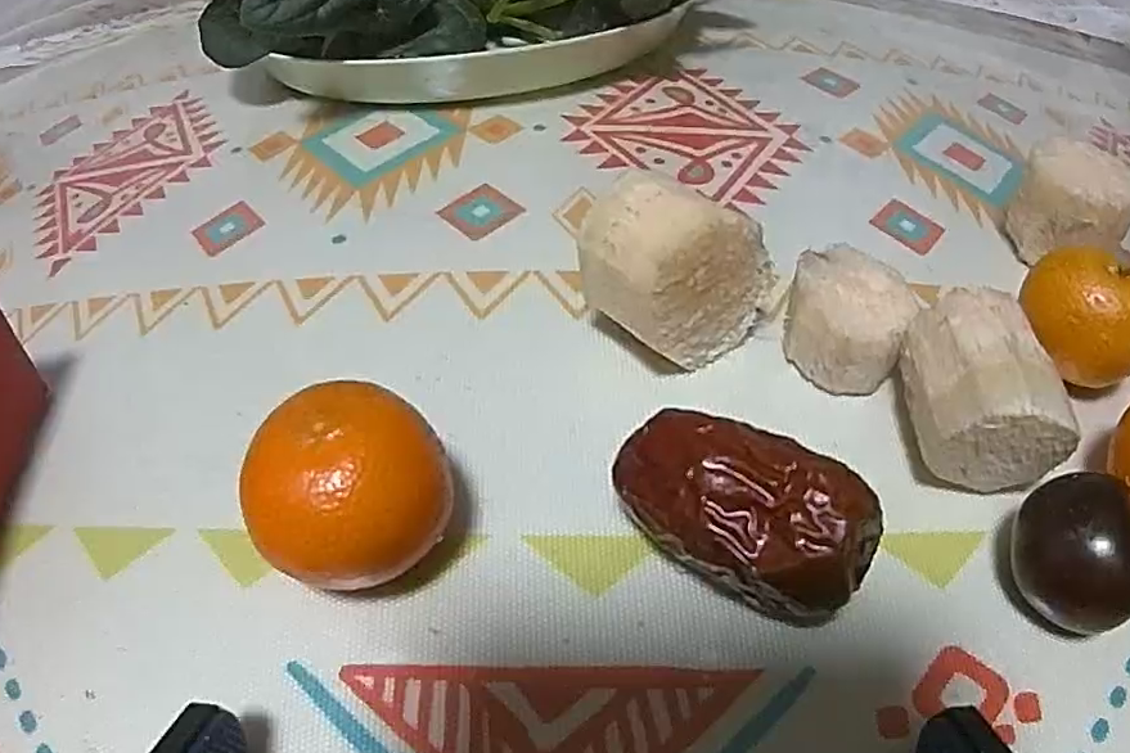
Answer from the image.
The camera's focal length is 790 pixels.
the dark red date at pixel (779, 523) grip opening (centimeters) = 2.4
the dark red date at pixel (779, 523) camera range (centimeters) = 11.2
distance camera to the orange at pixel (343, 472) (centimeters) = 11.1
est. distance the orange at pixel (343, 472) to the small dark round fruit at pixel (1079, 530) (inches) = 4.6
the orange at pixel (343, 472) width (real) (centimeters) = 3.3
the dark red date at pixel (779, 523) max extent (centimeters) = 4.3
